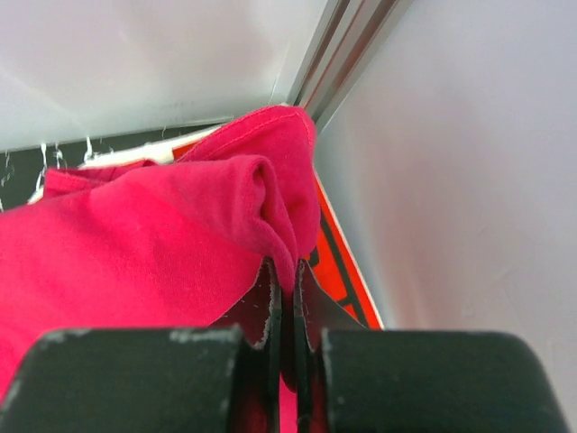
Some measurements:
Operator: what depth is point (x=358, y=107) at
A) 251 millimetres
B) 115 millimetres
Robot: A)
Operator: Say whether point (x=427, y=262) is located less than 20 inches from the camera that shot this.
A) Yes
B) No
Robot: A)
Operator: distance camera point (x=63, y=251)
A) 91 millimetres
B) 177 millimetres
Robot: B)
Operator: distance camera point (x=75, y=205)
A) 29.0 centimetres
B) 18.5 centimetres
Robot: B)
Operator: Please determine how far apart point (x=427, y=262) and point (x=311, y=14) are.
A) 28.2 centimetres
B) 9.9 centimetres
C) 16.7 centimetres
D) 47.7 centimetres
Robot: C)
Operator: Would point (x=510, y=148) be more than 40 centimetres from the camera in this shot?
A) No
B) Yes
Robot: A)
